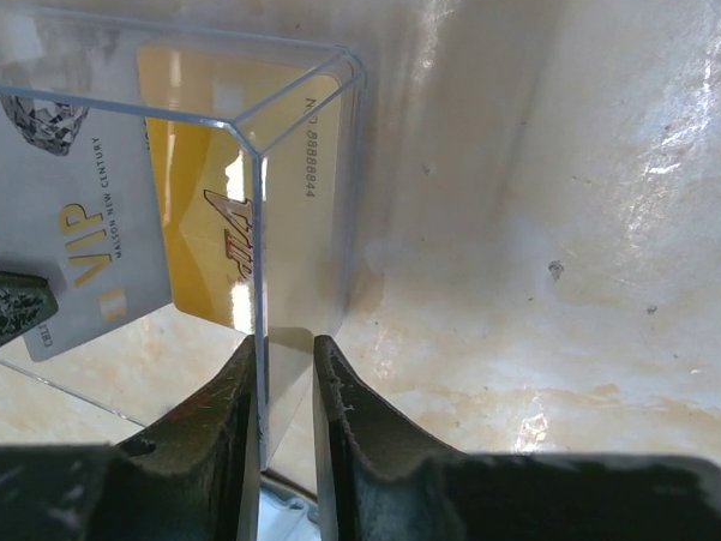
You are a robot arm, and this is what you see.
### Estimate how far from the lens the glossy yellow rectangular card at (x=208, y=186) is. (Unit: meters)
The camera is 0.139 meters from the glossy yellow rectangular card at (x=208, y=186).

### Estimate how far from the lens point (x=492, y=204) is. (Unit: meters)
The camera is 0.141 meters from point (x=492, y=204).

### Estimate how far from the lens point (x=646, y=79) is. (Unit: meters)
The camera is 0.116 meters from point (x=646, y=79).

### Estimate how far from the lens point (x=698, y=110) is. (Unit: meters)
The camera is 0.116 meters from point (x=698, y=110).

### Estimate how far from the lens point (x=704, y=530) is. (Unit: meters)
The camera is 0.033 meters from point (x=704, y=530).

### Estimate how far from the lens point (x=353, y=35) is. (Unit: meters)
The camera is 0.128 meters from point (x=353, y=35).

